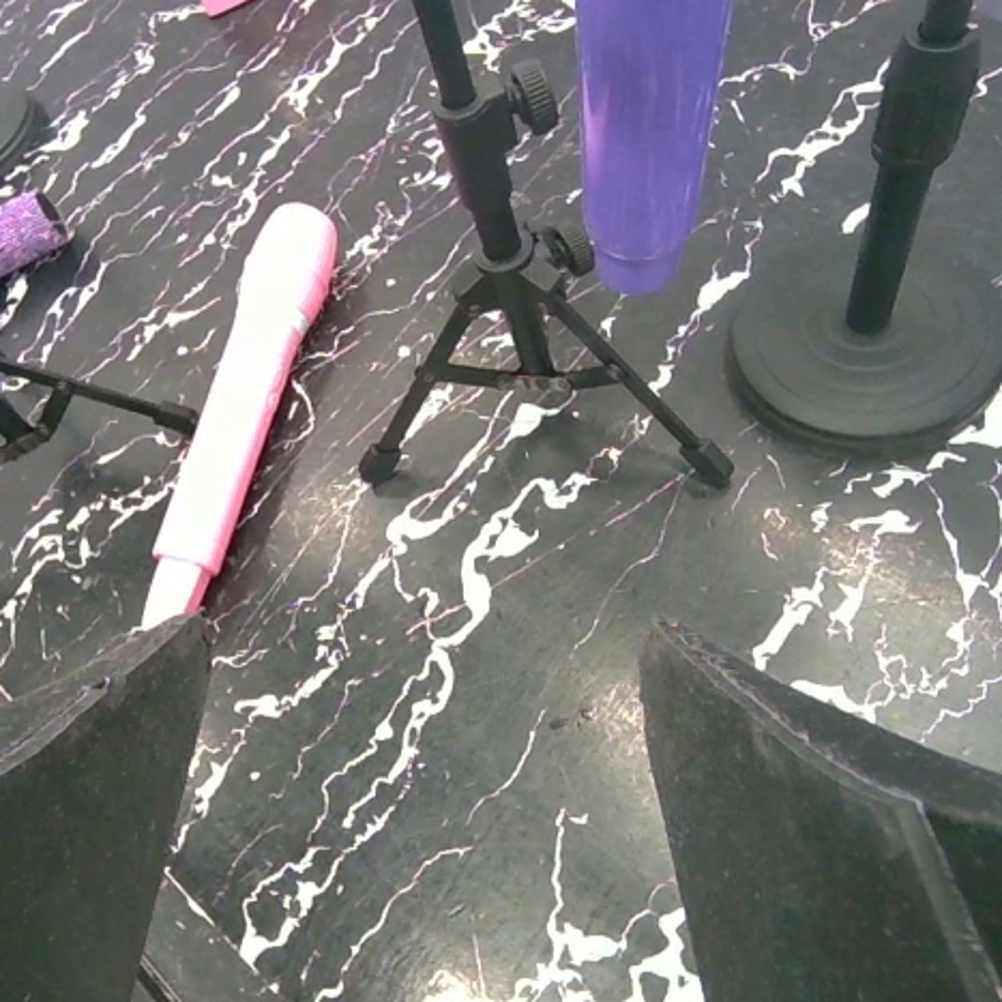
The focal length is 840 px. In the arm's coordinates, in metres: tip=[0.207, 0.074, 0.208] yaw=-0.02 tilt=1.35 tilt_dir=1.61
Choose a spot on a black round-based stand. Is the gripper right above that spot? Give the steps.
Black round-based stand: at (882, 395)
Going straight down, the gripper lands at: (571, 808)
Gap right in the image ~ 0.140 m
Gap up in the image ~ 0.150 m
Image right, in the arm's axes = (cos(yaw), sin(yaw)) = (cos(-0.02), sin(-0.02)) = (1.000, -0.020)
Image up, in the arm's axes = (-sin(yaw), cos(yaw)) = (0.020, 1.000)
Move = gap right * image right + gap up * image up = 0.140 * (1.000, -0.020) + 0.150 * (0.020, 1.000) = (0.143, 0.147) m
New position = tip + move = (0.207, 0.074) + (0.143, 0.147) = (0.350, 0.221) m
Length of the move = sqrt(0.143**2 + 0.147**2) = 0.205 m
Lined up (within 0.02 m)? 0.205 >= 0.02, so no
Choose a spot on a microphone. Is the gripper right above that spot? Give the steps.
Microphone: at (286, 277)
Going straight down, the gripper lands at: (571, 808)
Gap right in the image ~ -0.118 m
Gap up in the image ~ 0.257 m
Image right, in the arm's axes = (cos(yaw), sin(yaw)) = (cos(-0.02), sin(-0.02)) = (1.000, -0.020)
Image up, in the arm's axes = (-sin(yaw), cos(yaw)) = (0.020, 1.000)
Move = gap right * image right + gap up * image up = -0.118 * (1.000, -0.020) + 0.257 * (0.020, 1.000) = (-0.113, 0.259) m
New position = tip + move = (0.207, 0.074) + (-0.113, 0.259) = (0.094, 0.333) m
Length of the move = sqrt((-0.113)**2 + 0.259**2) = 0.283 m
Lined up (within 0.02 m)? 0.283 >= 0.02, so no
